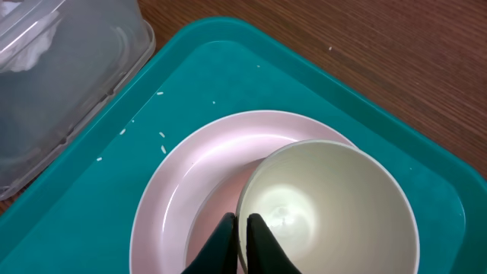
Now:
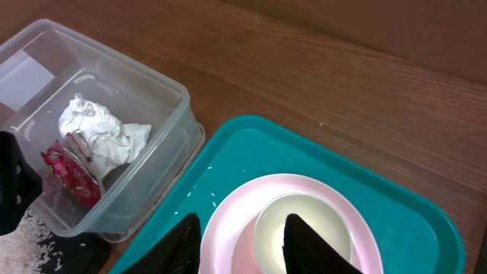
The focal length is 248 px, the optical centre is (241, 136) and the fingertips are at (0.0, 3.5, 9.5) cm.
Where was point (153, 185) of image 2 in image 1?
[62, 109]
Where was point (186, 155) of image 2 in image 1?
[121, 70]
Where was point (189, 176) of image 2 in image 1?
[123, 103]
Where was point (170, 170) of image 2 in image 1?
[93, 91]
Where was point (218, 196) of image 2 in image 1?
[169, 138]
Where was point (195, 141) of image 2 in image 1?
[138, 50]
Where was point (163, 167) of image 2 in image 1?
[81, 84]
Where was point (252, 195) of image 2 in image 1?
[224, 140]
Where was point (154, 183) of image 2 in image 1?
[65, 107]
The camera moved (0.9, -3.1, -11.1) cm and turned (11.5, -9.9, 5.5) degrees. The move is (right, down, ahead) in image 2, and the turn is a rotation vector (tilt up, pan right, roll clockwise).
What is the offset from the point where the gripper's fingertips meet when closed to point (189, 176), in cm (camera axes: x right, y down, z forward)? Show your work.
Same point in image 1: (123, 103)
Lens distortion: small
Corrected for the turn = (123, 103) rotated by (-11.5, 9.9, -5.5) degrees = (172, 162)
Disparity in x = 172 - 189 = -17 px
Pixels from centre = 172 - 241 = -69 px
Depth = (focal length * move right - pixels from centre * move ahead) / disparity = (248 * 0.9 - (-69) * (-11.1)) / (-17) = (223.2 - 765.9) / (-17) = -542.7 / (-17) = 31.9 cm
Right of the camera = (x - centre x) * depth / focal length = (189 - 241) * 31.9 / 248 = -6.7 cm
Down from the camera = (y - centre y) * depth / focal length = (176 - 136) * 31.9 / 248 = 5.1 cm
Offset = (right, down, depth) - fingertips = (-6.7, 5.1, 31.9) - (0.0, 3.5, 9.5) = (-6.7, 1.6, 22.4) cm
Between the fingers? no
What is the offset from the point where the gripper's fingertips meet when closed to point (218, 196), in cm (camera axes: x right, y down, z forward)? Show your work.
Same point in image 1: (169, 138)
Lens distortion: small
Corrected for the turn = (169, 138) rotated by (-11.5, 9.9, -5.5) degrees = (215, 193)
Disparity in x = 215 - 218 = -3 px, too small to triangulate
Depth by eye ~ 31.5 cm
Right of the camera = (x - centre x) * depth / focal length = (218 - 241) * 31.5 / 248 = -2.9 cm
Down from the camera = (y - centre y) * depth / focal length = (196 - 136) * 31.5 / 248 = 7.6 cm
Offset = (right, down, depth) - fingertips = (-2.9, 7.6, 31.5) - (0.0, 3.5, 9.5) = (-2.9, 4.1, 22.0) cm
Between the fingers? no
